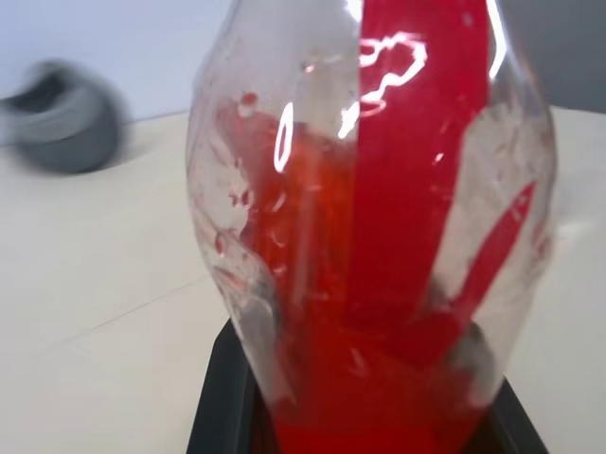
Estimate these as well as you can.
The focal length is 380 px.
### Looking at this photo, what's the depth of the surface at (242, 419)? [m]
0.058 meters or so.

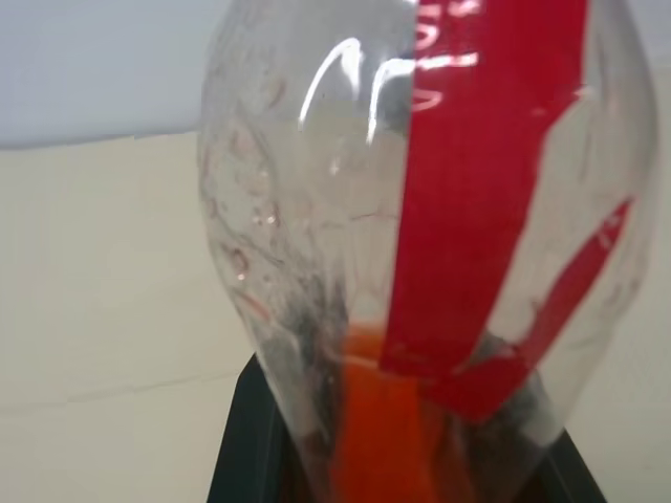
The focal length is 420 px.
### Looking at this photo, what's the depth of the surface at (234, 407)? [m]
0.068 meters or so.

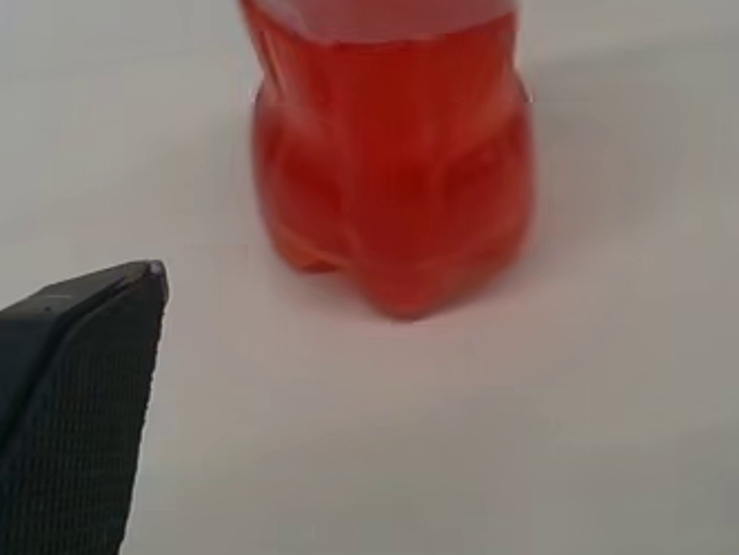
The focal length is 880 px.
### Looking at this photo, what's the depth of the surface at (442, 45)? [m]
0.153 meters or so.

